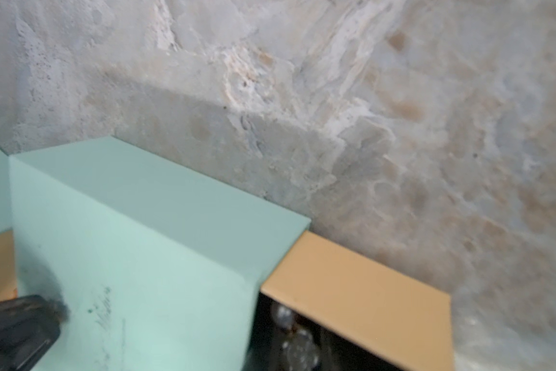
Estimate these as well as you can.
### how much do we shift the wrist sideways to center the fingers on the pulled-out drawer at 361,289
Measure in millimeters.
right: 14

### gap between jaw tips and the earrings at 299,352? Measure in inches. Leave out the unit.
0.3

